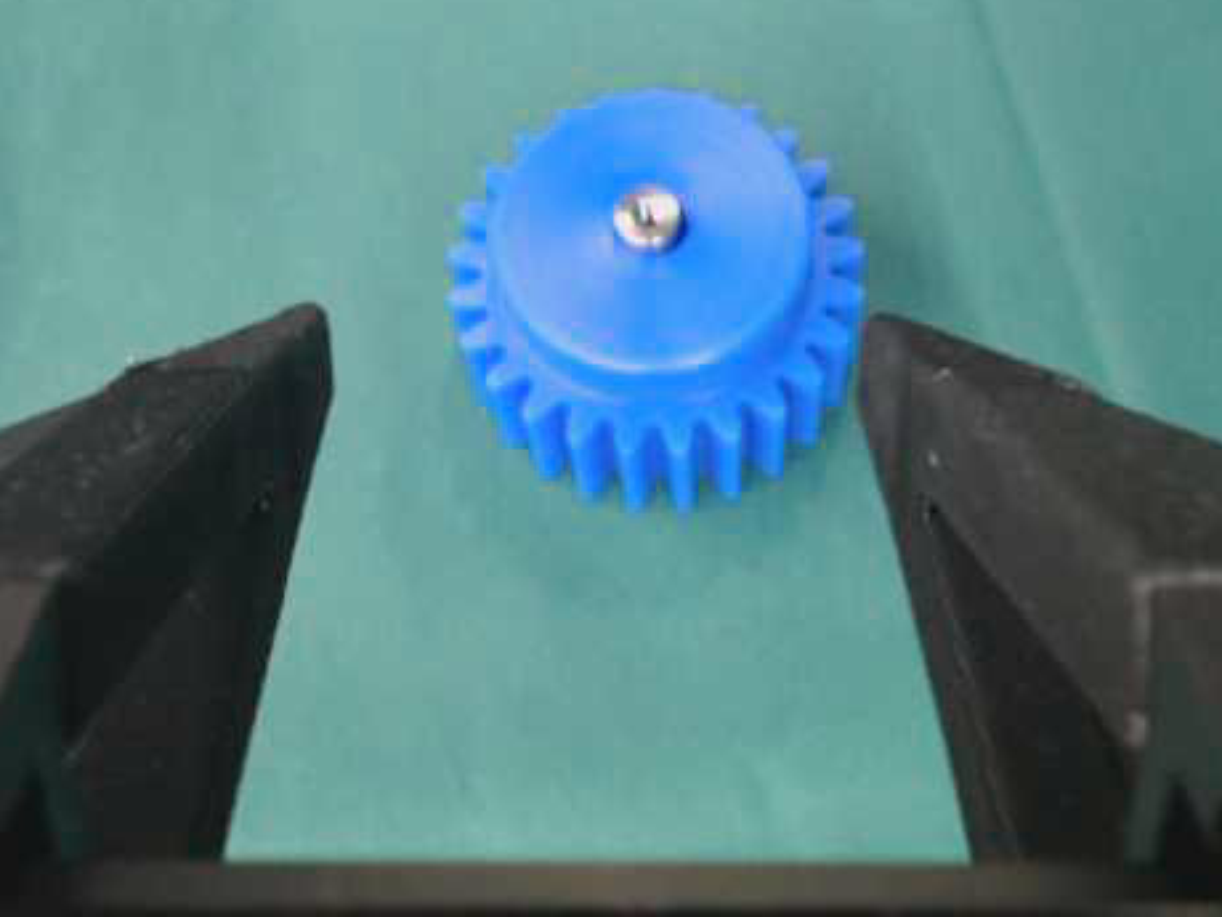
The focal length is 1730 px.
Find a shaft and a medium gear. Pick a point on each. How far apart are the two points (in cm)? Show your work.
Shaft: at (646, 216), depth: about 31.3 cm
Medium gear: at (654, 293), depth: about 30.9 cm
Difference in the image plane: about 1.4 cm
Depth difference = 31.3 - 30.9 = 0.4 cm
Total distance = sqrt(difference in the image plane^2 + depth difference^2) = sqrt(1.4^2 + 0.4^2) = 1.5 cm
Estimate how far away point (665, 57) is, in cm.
38.5
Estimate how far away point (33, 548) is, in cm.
9.7
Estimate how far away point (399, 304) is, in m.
0.36
